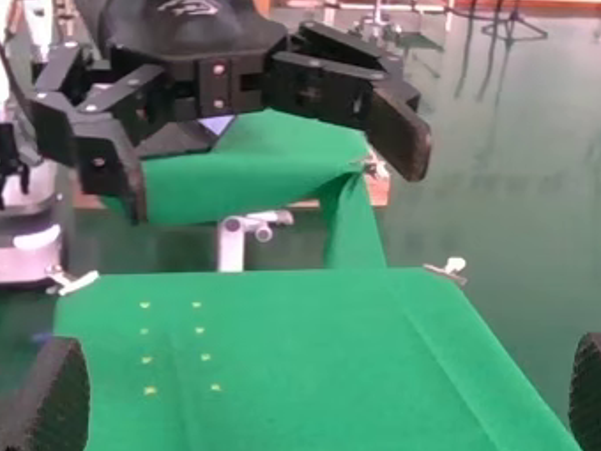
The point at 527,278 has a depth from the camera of 2.374m.
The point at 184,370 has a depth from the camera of 0.886m.
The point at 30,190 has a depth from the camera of 1.960m.
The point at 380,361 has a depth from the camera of 0.932m.
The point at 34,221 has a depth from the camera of 2.015m.
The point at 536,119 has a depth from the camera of 3.666m.
